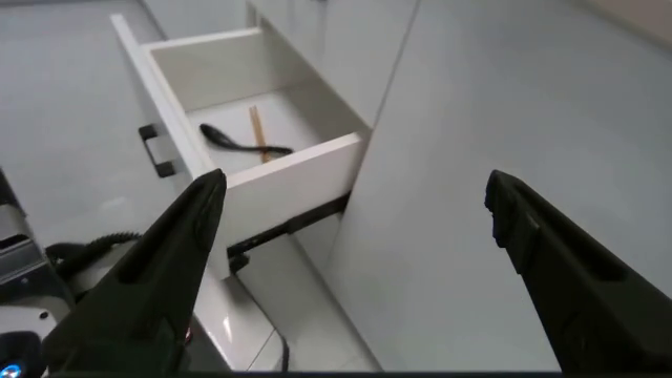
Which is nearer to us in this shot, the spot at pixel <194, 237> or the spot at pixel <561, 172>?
the spot at pixel <194, 237>
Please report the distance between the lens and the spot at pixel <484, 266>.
about 35.9 centimetres
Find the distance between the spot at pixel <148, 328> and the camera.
about 7.0 centimetres
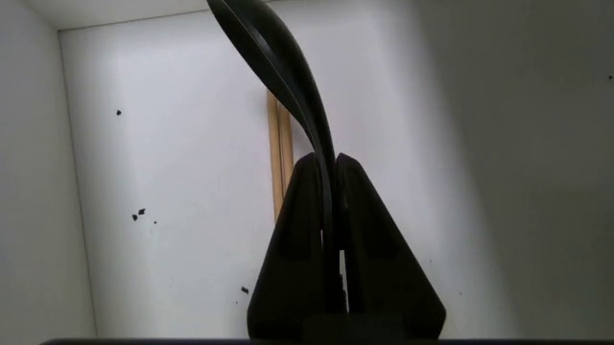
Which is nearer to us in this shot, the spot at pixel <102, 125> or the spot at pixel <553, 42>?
the spot at pixel <102, 125>
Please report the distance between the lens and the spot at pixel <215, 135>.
about 19.7 centimetres
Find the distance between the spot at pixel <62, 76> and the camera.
about 19.3 centimetres
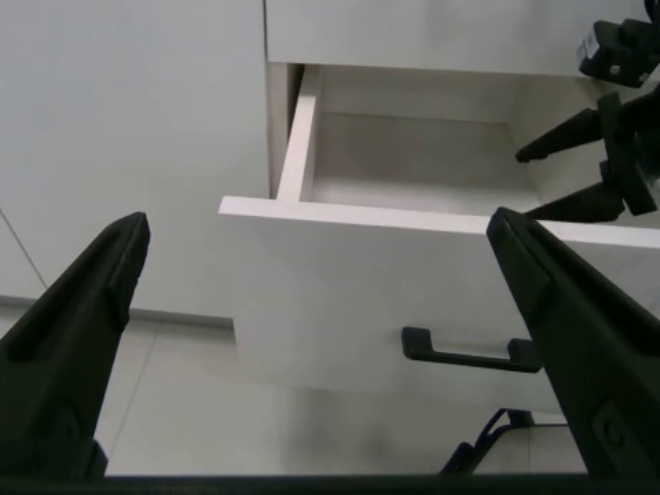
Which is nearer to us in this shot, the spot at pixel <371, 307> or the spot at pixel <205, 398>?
the spot at pixel <371, 307>
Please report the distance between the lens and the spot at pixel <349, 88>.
about 68.6 centimetres
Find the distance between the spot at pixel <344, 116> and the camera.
about 71.0 centimetres
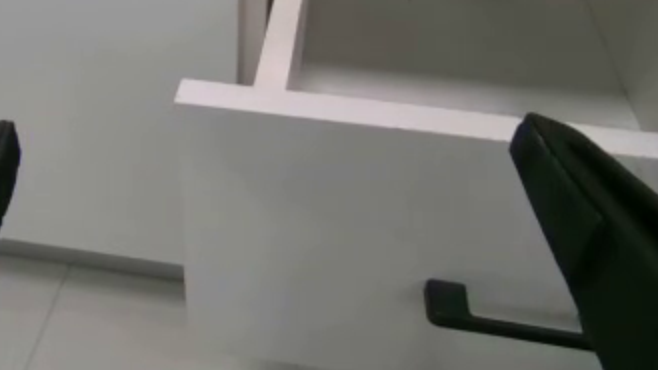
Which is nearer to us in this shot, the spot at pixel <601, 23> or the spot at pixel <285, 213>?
the spot at pixel <285, 213>
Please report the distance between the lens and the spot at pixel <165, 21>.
about 51.6 centimetres
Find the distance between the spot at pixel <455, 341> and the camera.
about 40.1 centimetres
